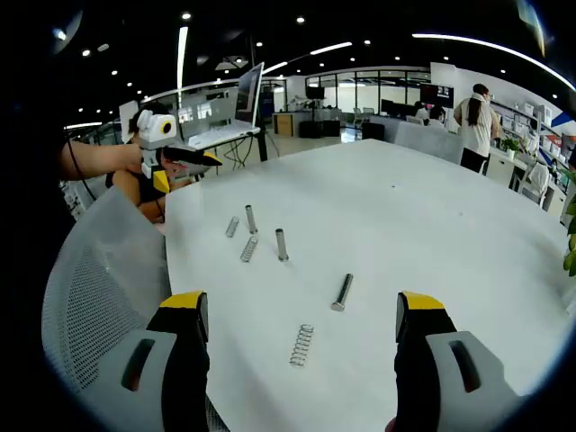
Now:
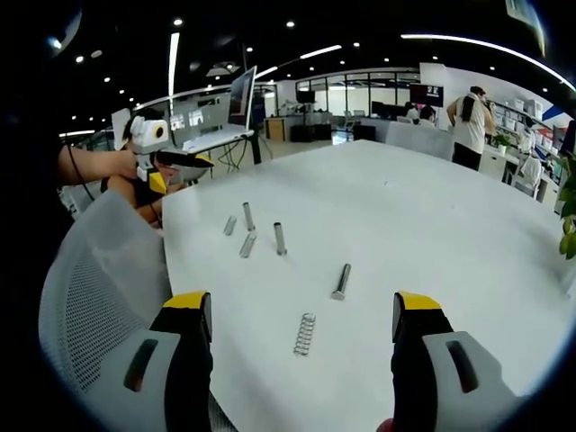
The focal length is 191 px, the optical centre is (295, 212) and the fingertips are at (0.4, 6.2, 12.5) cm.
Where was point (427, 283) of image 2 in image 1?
[429, 292]
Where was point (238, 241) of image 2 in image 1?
[239, 244]
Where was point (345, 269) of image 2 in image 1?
[346, 280]
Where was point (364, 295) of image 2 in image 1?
[365, 306]
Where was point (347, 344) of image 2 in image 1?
[345, 355]
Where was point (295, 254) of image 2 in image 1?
[297, 259]
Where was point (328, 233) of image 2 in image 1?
[332, 239]
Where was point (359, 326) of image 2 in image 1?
[357, 337]
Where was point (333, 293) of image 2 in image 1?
[333, 305]
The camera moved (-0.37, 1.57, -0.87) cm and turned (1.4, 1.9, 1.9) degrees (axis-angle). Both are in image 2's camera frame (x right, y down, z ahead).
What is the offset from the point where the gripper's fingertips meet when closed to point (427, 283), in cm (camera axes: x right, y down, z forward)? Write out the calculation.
Same point in image 1: (429, 292)
Lens distortion: too large to triangulate
Depth by eye ≈ 21.8 cm
Right of the camera ≈ 19.5 cm
Down from the camera ≈ 10.5 cm
Offset = (right, down, depth) - fingertips = (19.5, 10.5, 21.8) - (0.4, 6.2, 12.5) = (19.1, 4.3, 9.3) cm
Between the fingers? no
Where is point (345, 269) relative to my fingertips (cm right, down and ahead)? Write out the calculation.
Same point in image 1: (346, 280)
Lens distortion: small
Corrected for the turn = (346, 280) rotated by (-1.4, -1.9, -1.9) degrees = (342, 283)
Shift in y = 283 - 269 = 14 px
Pixels from centre = 283 - 212 = 71 px
Depth = (focal length × move down - pixels from centre × move ahead) / shift = (191 × 1.57 - 71 × (-0.87)) / 14 = (299.87 - (-61.77)) / 14 = 361.64 / 14 = 25.8 cm
Right of the camera ≈ 7.1 cm
Down from the camera ≈ 8.3 cm
Offset = (right, down, depth) - fingertips = (7.1, 8.3, 25.8) - (0.4, 6.2, 12.5) = (6.7, 2.1, 13.3) cm
Between the fingers? no
